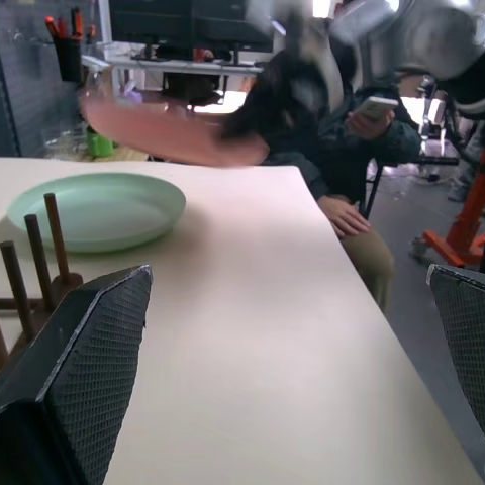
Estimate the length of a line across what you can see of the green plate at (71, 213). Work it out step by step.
Physical span ~ 19.5 cm
Endpoints: (8, 217), (184, 208)
Span in pixels = sqrt((184 - 8)**2 + (217 - 208)**2) = 176 px
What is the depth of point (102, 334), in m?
0.074
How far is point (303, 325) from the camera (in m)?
0.339
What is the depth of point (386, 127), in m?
0.989
